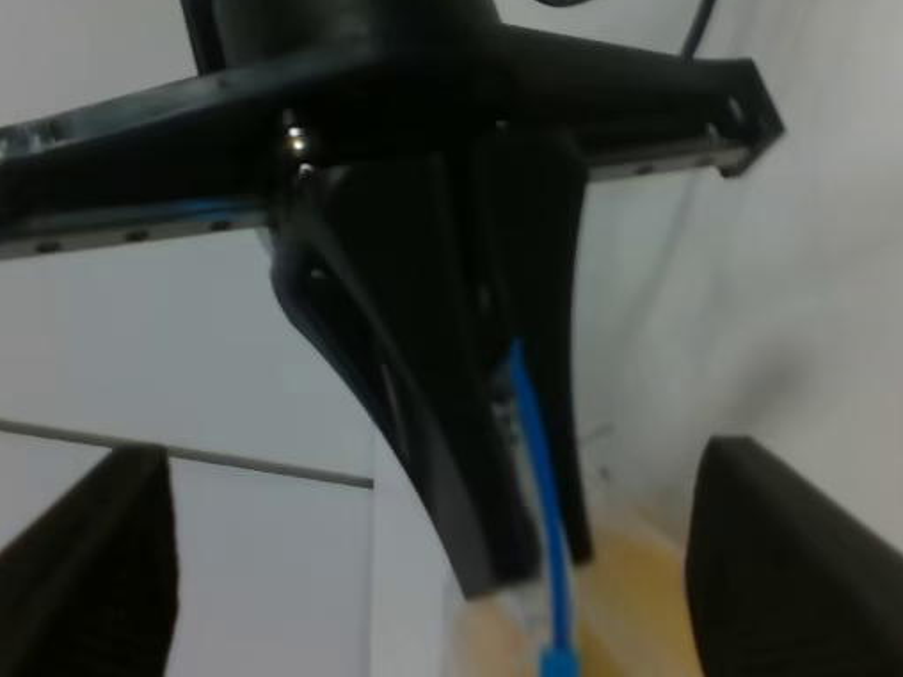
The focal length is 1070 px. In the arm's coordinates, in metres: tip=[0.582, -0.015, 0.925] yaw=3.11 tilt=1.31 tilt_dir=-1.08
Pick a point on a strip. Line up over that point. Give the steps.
Strip: at (551, 514)
Where the gripper would land: right of the picture
Offset right in the picture: about -0.038 m
Offset up in the picture: about 0.021 m
Picture right, in the arm's axes = (cos(yaw), sin(yaw)) = (cos(3.11), sin(3.11)) = (-1.000, 0.032)
Picture up, in the arm's axes = (-sin(yaw), cos(yaw)) = (-0.032, -1.000)
Move = offset right * picture right + offset up * picture up = -0.038 * (-1.000, 0.032) + 0.021 * (-0.032, -1.000) = (0.037, -0.022) m
New position = tip + move = (0.582, -0.015) + (0.037, -0.022) = (0.619, -0.037) m
Length of the move = sqrt(0.037^2 + (-0.022)^2) = 0.043 m
Lined up already (within 0.02 m)? 0.043 >= 0.02, so no
